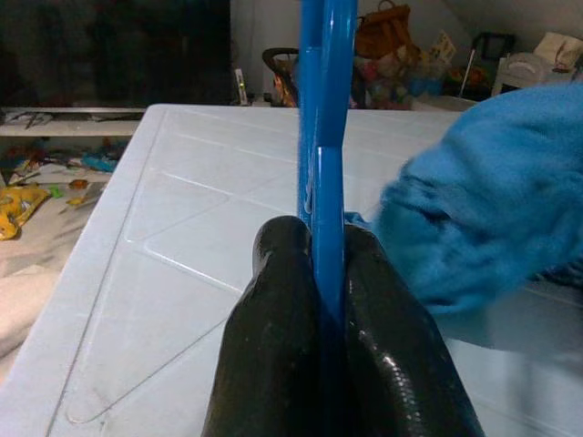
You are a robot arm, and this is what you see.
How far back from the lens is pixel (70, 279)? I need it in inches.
Around 10.0 in
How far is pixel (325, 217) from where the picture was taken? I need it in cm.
Around 7.6 cm
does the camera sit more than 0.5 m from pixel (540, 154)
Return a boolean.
False
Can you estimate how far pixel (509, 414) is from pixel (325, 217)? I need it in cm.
Around 17.9 cm
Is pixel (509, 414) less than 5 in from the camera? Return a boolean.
False
